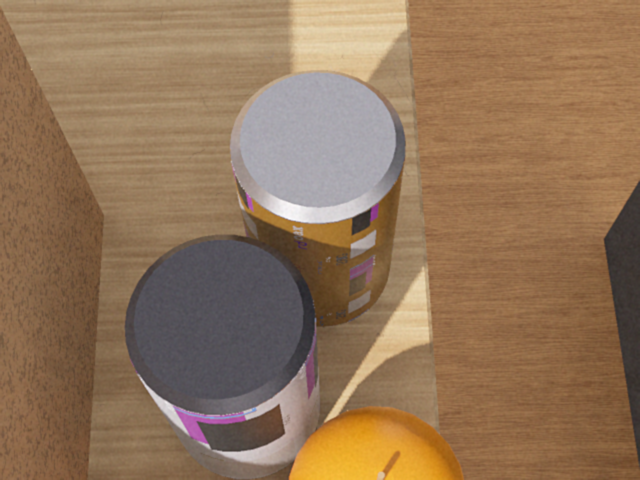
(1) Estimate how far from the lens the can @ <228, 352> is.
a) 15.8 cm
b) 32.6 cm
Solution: b) 32.6 cm
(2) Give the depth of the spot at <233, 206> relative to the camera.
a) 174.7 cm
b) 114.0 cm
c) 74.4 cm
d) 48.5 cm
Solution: d) 48.5 cm
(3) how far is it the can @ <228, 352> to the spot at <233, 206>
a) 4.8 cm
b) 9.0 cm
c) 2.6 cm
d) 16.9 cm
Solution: d) 16.9 cm
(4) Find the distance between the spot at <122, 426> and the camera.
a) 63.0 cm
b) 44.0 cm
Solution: b) 44.0 cm
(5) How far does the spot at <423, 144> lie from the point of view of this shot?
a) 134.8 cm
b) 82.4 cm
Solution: a) 134.8 cm
